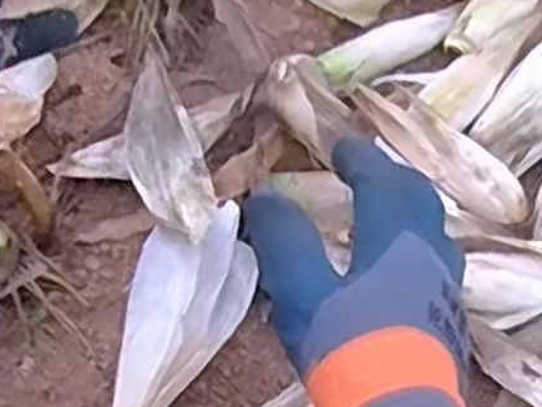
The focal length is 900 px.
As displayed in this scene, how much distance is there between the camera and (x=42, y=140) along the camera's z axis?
842mm

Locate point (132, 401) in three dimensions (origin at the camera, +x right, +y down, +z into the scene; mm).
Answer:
(-105, 150, 690)

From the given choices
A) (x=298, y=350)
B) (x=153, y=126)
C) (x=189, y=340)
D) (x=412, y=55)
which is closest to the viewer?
(x=298, y=350)

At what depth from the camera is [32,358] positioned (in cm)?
73.1

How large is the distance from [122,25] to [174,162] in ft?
0.613

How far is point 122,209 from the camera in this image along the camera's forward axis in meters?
0.785

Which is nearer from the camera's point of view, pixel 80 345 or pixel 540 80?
pixel 80 345

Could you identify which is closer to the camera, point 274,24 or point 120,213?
point 120,213

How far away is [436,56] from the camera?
2.950 feet

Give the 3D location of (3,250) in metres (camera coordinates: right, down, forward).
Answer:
(-0.204, 0.036, 0.704)

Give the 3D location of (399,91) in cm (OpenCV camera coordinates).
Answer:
(12.4, -10.8, 86.4)

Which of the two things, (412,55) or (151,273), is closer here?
(151,273)

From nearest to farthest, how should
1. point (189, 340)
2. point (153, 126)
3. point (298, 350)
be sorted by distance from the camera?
1. point (298, 350)
2. point (189, 340)
3. point (153, 126)

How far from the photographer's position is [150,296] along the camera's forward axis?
0.723 m

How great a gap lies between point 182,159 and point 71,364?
7.55 inches

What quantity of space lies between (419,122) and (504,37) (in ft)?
0.442

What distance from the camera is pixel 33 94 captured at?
2.635 feet

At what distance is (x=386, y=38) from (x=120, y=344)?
1.300 ft

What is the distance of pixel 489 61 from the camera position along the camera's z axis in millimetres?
859

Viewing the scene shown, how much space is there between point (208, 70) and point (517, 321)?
1.194 feet

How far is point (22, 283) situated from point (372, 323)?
459mm

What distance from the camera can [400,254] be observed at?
1.162 ft

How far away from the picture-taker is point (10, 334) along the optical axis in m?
0.741
